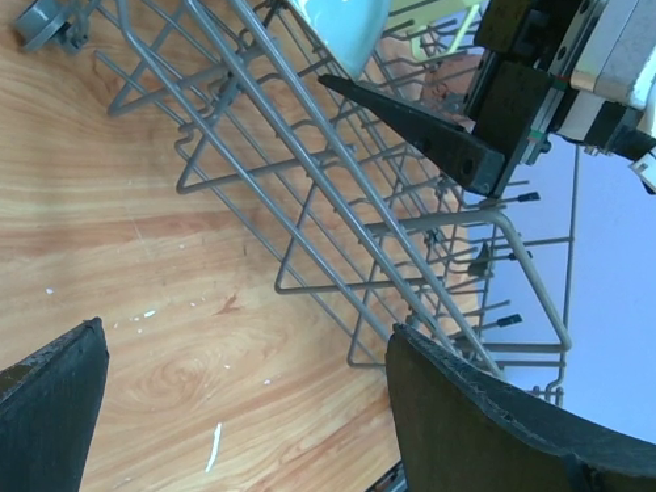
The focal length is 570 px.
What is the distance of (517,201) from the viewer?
0.857 metres

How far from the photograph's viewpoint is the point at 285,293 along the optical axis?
464 millimetres

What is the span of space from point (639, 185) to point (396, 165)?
352 millimetres

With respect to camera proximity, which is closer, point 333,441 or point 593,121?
point 593,121

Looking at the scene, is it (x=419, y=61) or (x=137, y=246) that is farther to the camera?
(x=419, y=61)

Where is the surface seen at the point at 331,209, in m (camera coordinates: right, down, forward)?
(0.001, -0.034, 0.539)

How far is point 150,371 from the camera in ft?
1.123

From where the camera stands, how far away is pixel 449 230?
0.760 metres

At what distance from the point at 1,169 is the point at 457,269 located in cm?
60.4

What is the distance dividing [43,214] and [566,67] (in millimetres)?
269

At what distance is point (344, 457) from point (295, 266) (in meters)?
0.179

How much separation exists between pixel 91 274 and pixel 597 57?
273 millimetres

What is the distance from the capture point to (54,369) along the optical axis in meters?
0.101

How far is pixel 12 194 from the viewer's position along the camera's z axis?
0.922 ft

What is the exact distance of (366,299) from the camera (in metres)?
0.541

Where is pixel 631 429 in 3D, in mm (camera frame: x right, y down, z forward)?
(408, 251, 818)

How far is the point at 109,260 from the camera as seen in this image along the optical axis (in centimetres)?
32.7

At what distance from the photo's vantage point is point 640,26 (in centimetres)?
23.9

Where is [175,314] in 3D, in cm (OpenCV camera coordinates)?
(-10.2, 4.5, 36.5)

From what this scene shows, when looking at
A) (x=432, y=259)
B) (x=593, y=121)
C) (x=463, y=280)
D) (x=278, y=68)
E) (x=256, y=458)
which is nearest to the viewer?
(x=278, y=68)

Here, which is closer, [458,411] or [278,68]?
[458,411]

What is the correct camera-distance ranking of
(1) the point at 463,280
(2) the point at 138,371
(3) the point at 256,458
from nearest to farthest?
(2) the point at 138,371, (3) the point at 256,458, (1) the point at 463,280
